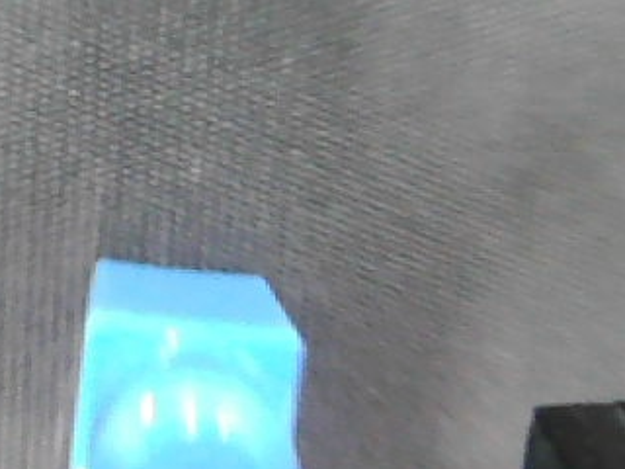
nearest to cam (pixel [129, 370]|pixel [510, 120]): pixel [129, 370]
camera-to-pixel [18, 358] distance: 170 mm
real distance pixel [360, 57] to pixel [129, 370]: 71 mm
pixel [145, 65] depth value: 167 mm
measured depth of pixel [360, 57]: 174 mm
